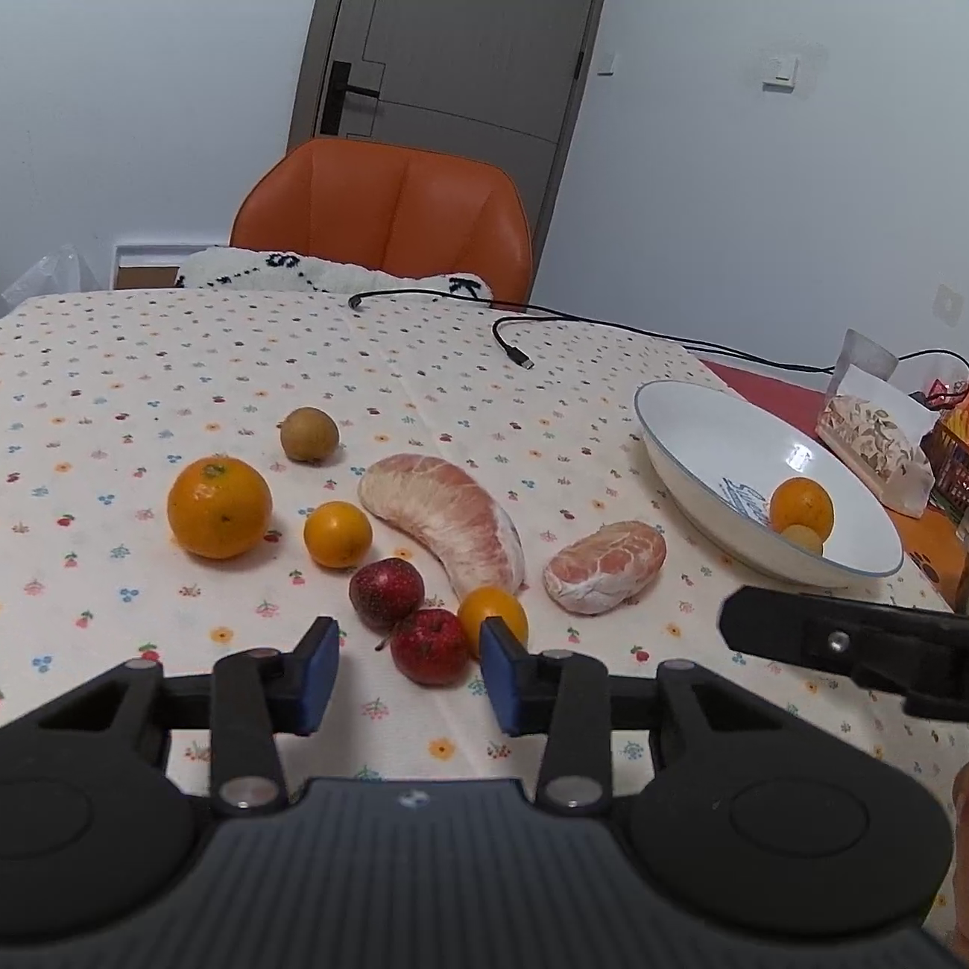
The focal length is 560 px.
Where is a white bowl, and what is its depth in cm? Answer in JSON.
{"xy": [722, 455], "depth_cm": 35.4}
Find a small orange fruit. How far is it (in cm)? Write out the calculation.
Pixel: (217, 506)
Edge pixels: (202, 556), (235, 458)
Size in pixels = √((235 - 202)² + (556 - 458)²) = 103 px
Actual size ≈ 3.7 cm
Depth = focal length · actual size / size in pixels = 560 · 3.7 / 103 = 20.1 cm
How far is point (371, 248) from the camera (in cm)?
85.6
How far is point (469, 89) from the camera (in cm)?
135.6
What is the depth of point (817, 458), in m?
0.340
